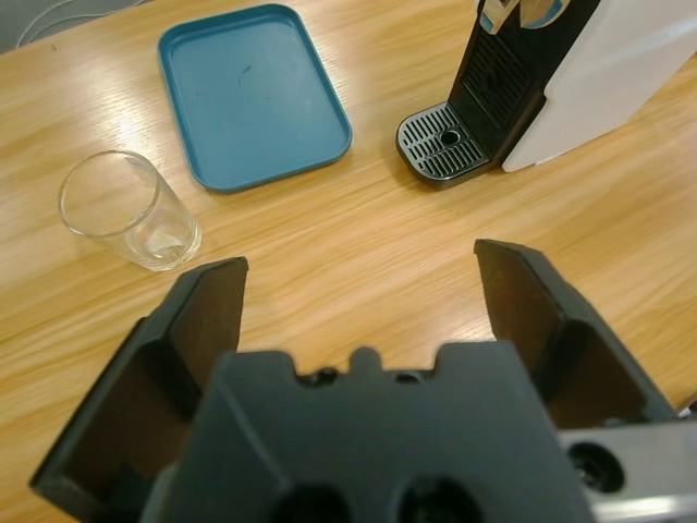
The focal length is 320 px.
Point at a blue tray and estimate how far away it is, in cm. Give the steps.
Location: (259, 113)
Endpoints: (176, 116), (326, 73)
Size in pixels = sqrt((326 - 176)**2 + (116 - 73)**2) = 156 px
Real size ~ 17.3 cm
Depth = focal length * real size / size in pixels = 320 * 17.3 / 156 = 35.5 cm
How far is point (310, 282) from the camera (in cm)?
30.5
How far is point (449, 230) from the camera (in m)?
0.328
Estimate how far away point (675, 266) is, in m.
0.328
